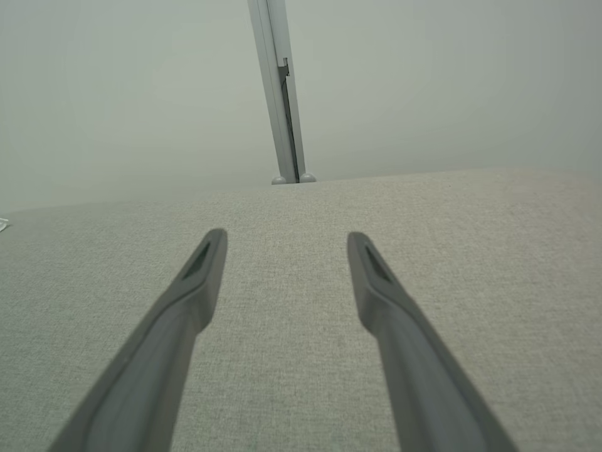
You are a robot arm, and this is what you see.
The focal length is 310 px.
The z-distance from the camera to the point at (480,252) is 28.0 cm.
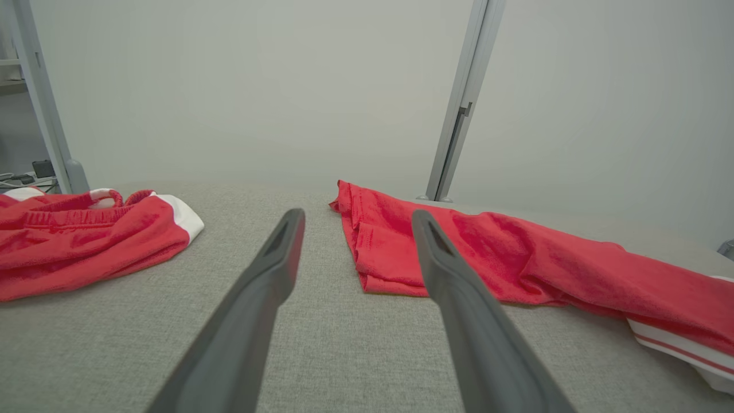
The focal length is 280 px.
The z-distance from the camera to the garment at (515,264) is 28.7 cm.
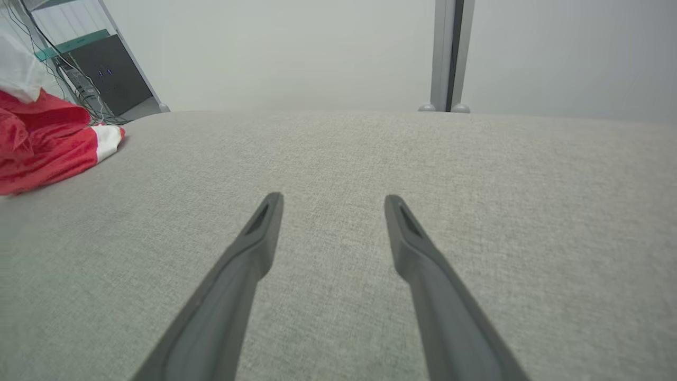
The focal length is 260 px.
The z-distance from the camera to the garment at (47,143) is 32.6 cm.
